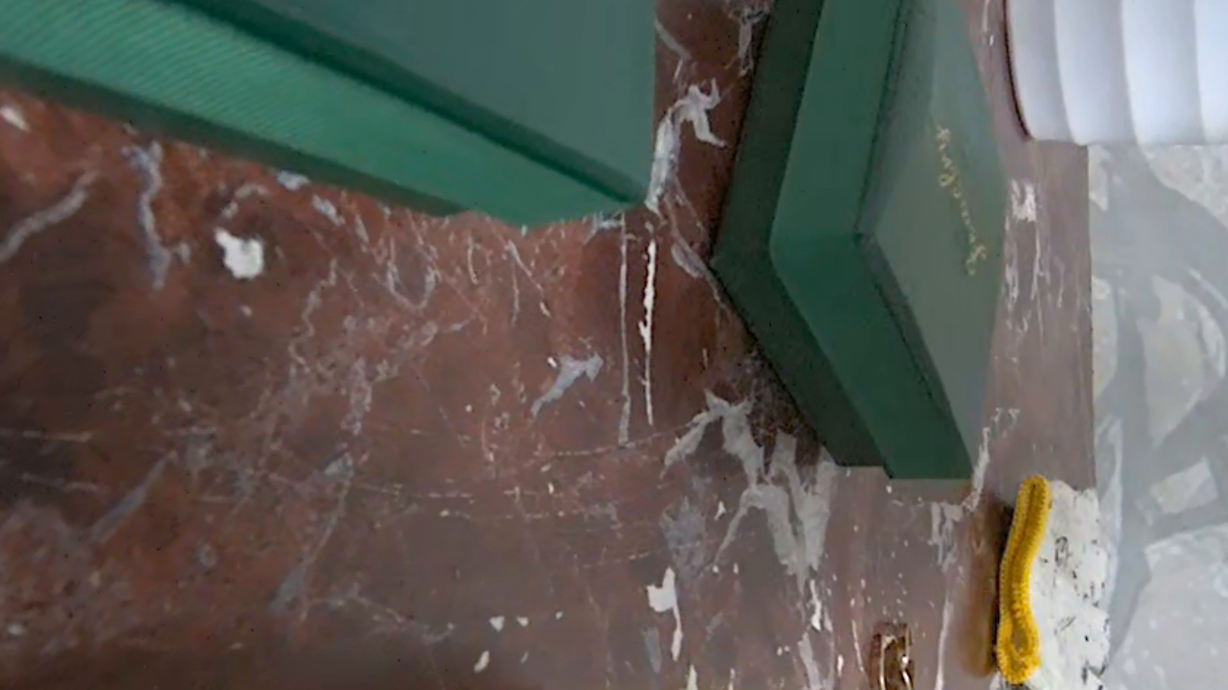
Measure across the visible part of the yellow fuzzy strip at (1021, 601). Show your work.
Real size ≈ 7.8 cm
Opposite edges: (1016, 683), (1030, 476)
Size in the image = √((1030 - 1016)² + (683 - 476)²) = 207 px
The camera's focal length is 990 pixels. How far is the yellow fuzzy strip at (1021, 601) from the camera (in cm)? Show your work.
Distance = focal length × real size / size in the image = 990 × 7.8 / 207 = 37.3 cm
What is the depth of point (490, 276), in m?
0.15
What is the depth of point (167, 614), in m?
0.11
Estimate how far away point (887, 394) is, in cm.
21.4
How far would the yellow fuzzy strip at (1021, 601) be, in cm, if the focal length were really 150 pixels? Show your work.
Distance = focal length × real size / size in the image = 150 × 7.8 / 207 = 5.7 cm
